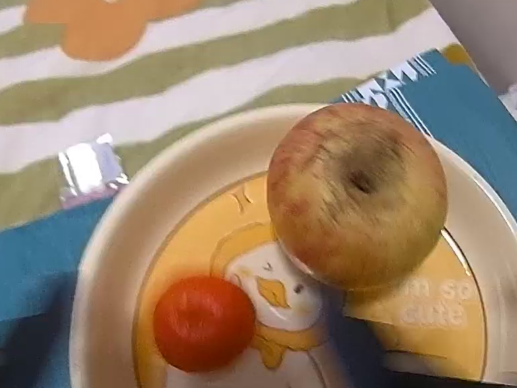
**Quick check: width of the small glossy red-orange fruit @ [204, 324]?**
about 4.0 cm

**distance from camera to the smooth cream plate @ [102, 247]?**
about 15.5 cm

